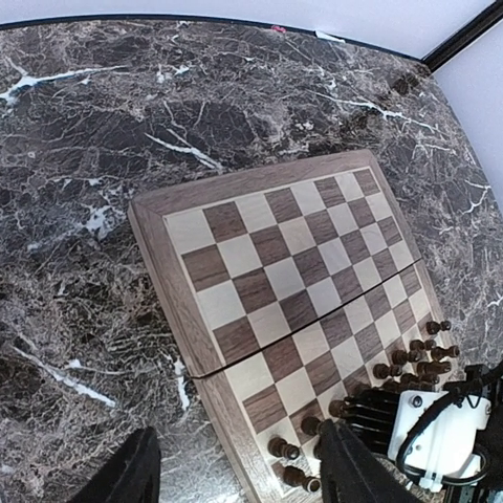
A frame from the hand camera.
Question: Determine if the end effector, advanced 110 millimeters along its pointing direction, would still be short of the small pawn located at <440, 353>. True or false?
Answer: True

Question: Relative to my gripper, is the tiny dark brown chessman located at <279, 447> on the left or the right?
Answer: Right

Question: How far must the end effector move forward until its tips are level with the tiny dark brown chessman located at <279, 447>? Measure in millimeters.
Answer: 99 millimeters

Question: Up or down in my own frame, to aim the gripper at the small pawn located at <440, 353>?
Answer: Down

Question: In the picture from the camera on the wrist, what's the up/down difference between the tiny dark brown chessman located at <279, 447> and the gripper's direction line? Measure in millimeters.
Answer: 144 millimeters down

